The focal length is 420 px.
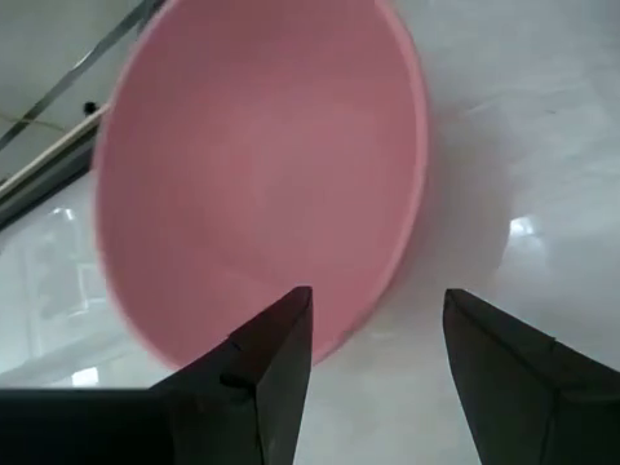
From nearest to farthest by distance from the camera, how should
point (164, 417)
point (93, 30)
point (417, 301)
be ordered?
point (164, 417) → point (417, 301) → point (93, 30)

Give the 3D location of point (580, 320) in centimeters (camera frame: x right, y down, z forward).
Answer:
(9.4, 3.1, 13.8)

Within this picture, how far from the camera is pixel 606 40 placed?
0.141 metres

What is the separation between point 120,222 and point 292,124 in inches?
3.50

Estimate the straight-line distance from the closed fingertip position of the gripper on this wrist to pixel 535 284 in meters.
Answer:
0.074

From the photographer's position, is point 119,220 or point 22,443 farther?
point 119,220

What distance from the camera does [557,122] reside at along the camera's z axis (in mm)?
150

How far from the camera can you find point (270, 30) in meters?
0.171

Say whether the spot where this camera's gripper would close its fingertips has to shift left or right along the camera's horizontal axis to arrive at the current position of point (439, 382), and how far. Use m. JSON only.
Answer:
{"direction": "right", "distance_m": 0.032}

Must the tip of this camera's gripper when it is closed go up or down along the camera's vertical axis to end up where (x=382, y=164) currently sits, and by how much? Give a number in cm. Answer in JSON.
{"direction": "up", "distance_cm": 4.8}

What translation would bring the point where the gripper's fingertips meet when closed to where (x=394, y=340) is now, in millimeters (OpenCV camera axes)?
(16, 24, 63)

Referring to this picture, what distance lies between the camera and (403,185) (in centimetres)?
16.1

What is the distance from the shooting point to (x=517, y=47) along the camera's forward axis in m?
0.161

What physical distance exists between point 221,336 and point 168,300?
29 mm

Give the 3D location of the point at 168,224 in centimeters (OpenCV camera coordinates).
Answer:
(-6.7, -0.4, 20.7)

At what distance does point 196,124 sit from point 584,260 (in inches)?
6.91

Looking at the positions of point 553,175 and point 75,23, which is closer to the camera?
point 553,175

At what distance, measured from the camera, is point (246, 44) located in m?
0.180

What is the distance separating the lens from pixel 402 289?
172mm

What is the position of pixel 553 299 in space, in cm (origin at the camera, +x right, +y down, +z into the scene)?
(8.7, 2.4, 14.3)

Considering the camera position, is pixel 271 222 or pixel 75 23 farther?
pixel 75 23

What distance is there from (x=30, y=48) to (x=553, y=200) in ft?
10.066

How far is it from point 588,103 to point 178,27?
162 millimetres

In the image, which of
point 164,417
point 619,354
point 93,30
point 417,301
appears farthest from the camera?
point 93,30

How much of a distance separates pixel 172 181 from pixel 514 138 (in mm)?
156

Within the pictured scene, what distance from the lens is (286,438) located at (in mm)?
78

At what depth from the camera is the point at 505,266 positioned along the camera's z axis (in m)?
0.152
